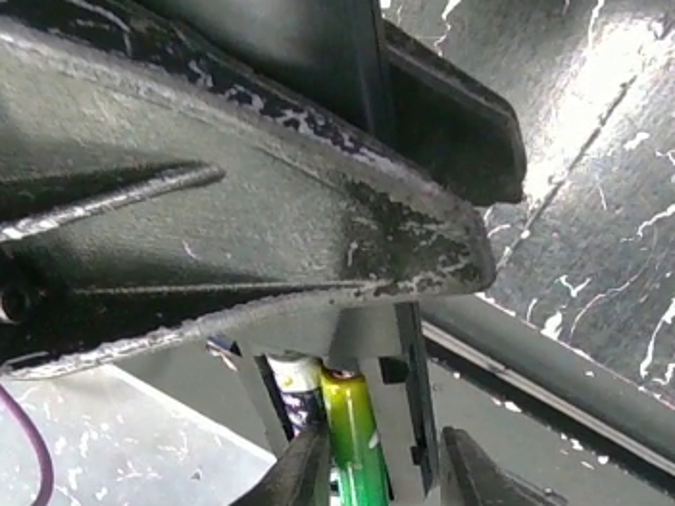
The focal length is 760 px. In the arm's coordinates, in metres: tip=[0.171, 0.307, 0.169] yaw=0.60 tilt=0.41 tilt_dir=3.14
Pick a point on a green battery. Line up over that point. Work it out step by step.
Green battery: at (345, 389)
Spot straight below the gripper: (388, 446)
Error right in the image ≈ -0.006 m
Error up in the image ≈ 0.016 m
Image right, in the arm's axes = (cos(yaw), sin(yaw)) = (cos(0.60), sin(0.60)) = (0.825, 0.565)
Image up, in the arm's axes = (-sin(yaw), cos(yaw)) = (-0.565, 0.825)
Move = error right × image right + error up × image up = -0.006 × (0.825, 0.565) + 0.016 × (-0.565, 0.825) = (-0.014, 0.010) m
Target = tip + move = (0.171, 0.307) + (-0.014, 0.010) = (0.157, 0.317) m
Distance to move = √((-0.014)² + 0.010²) = 0.017 m
Lined up before the move (within 0.02 m)? 0.017 < 0.02, so yes
